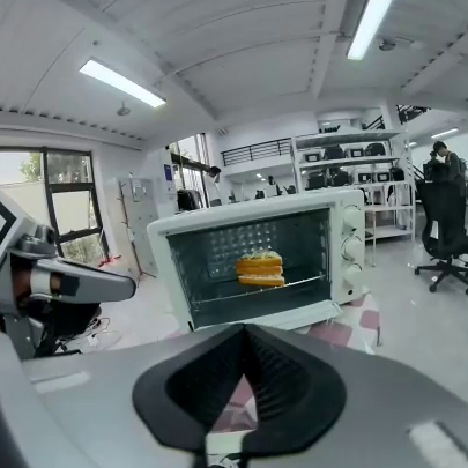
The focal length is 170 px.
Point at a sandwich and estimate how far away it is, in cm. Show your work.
Pixel: (259, 268)
Edge pixels: (260, 251), (260, 286)
Size in pixels = 286 − 251 = 35 px
Actual size ≈ 7.8 cm
Depth = focal length × actual size / size in pixels = 170 × 7.8 / 35 = 37.9 cm
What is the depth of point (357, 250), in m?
0.315
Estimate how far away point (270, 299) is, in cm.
38.4
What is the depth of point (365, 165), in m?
2.446
